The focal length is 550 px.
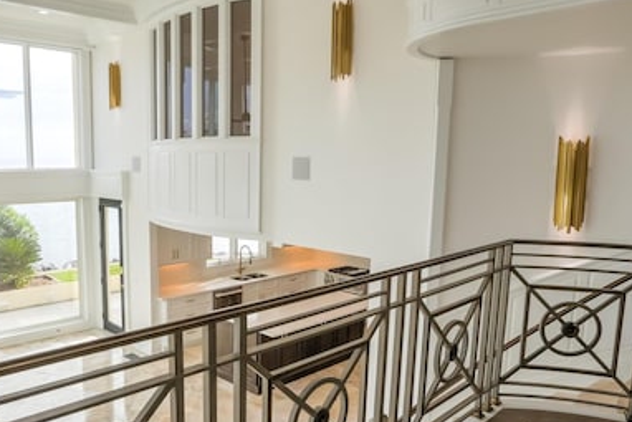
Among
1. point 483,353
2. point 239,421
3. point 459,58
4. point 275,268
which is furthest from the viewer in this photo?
point 275,268

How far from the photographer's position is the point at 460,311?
17.2ft

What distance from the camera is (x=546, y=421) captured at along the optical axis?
3.33m

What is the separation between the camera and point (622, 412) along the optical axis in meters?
3.49

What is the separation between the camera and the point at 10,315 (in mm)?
8292

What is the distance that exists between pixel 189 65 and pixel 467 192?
145 inches

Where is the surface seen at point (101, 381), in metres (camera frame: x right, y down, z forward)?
(-2.82, 2.25, 6.90)

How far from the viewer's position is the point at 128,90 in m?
8.08

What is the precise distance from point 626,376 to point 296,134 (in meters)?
3.56

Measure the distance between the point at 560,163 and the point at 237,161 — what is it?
320 centimetres

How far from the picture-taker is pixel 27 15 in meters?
7.57

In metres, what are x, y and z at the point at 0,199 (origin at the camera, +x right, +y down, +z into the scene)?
(-4.81, -0.19, 7.93)

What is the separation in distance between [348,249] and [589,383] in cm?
228

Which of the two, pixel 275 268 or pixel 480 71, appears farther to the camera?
pixel 275 268

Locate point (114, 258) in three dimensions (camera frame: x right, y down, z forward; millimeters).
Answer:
(-3391, 805, 8959)

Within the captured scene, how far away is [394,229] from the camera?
5.24 m

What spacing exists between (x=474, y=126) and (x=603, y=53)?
1.07 meters

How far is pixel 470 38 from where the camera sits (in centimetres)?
410

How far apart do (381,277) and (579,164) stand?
3175 millimetres

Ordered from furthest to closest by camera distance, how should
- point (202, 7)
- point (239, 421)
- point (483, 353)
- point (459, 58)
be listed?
point (202, 7) > point (459, 58) > point (483, 353) > point (239, 421)

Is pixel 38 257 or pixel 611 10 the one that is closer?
pixel 611 10

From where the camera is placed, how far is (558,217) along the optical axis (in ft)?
16.3

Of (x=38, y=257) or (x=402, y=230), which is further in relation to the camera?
(x=38, y=257)
